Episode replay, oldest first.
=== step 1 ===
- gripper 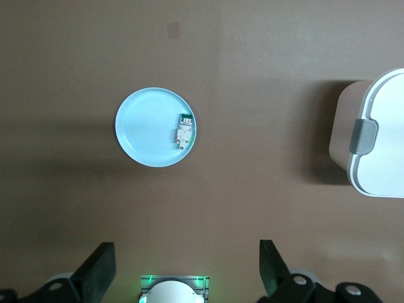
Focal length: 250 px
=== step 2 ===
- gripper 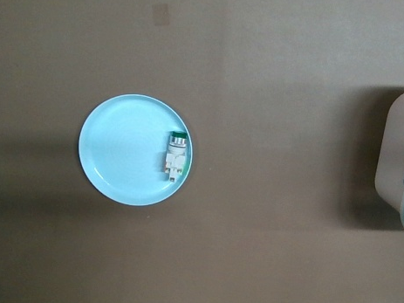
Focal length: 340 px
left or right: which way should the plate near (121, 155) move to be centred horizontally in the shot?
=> right
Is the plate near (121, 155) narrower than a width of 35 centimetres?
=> Yes
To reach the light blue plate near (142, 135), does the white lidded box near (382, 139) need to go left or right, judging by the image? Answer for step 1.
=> left
